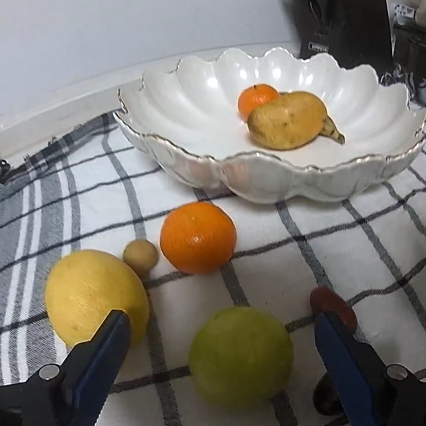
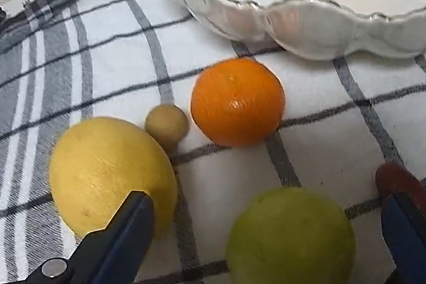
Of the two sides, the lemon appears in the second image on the left.
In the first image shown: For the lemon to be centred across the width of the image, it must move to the right.
